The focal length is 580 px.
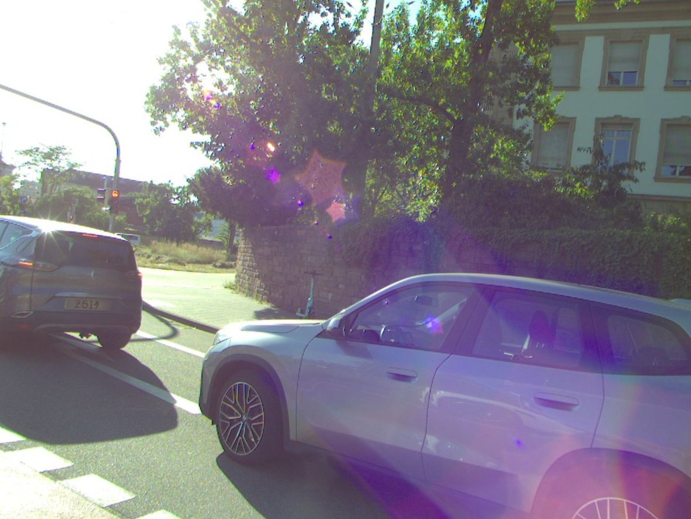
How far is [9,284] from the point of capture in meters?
6.93

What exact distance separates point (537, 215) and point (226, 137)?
422 inches

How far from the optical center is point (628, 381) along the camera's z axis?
9.45 ft

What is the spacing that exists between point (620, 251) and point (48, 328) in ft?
27.8

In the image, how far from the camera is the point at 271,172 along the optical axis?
61.7 feet

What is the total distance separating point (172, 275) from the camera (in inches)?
1107

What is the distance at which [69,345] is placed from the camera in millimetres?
8366

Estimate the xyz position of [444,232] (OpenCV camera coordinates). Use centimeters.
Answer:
(205, -53, 1187)

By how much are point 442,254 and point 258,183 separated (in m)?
8.94

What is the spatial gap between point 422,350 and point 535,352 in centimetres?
78

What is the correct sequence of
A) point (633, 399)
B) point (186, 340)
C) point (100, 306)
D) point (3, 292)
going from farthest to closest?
point (186, 340) > point (100, 306) > point (3, 292) > point (633, 399)

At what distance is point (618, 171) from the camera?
12200 mm

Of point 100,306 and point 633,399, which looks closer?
point 633,399

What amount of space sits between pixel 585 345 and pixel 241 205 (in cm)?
1724

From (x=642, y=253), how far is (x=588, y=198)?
221cm

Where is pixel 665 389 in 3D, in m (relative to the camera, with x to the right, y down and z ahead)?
(1.58, 0.62, 2.81)

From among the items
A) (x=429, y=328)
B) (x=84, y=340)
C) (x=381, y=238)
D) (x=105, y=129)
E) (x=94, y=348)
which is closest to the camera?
(x=429, y=328)

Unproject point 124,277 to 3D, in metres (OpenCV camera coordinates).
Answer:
(-2.91, 0.24, 7.69)

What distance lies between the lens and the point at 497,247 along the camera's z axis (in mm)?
10995

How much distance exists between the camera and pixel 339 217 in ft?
50.5

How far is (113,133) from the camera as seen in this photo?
2036 centimetres

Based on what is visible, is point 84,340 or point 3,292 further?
point 84,340

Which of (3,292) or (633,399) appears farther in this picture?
(3,292)
